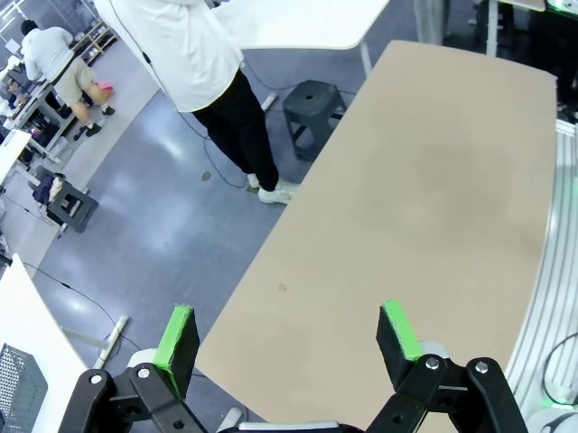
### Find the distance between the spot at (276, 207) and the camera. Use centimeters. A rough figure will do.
approximately 196 cm

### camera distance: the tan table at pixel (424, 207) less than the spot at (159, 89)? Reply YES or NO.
YES

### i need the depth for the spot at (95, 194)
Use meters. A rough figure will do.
approximately 2.83 m

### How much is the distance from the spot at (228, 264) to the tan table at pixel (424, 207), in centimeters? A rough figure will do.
approximately 140 cm

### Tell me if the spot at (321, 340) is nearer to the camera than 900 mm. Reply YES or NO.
YES

